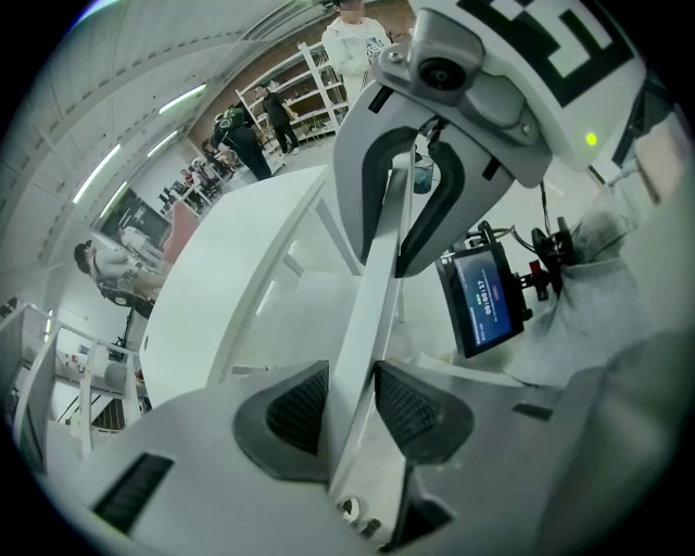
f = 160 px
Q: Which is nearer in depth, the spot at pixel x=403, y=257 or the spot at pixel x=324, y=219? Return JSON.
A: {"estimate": "spot at pixel x=403, y=257"}
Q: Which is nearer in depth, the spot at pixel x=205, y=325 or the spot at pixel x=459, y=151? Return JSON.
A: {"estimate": "spot at pixel x=459, y=151"}
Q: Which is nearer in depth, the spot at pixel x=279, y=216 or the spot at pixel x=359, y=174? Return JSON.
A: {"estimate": "spot at pixel x=359, y=174"}
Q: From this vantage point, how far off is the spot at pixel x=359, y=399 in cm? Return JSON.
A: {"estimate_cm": 7.8}
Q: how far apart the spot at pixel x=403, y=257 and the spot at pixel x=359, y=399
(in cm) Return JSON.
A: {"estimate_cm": 9.1}
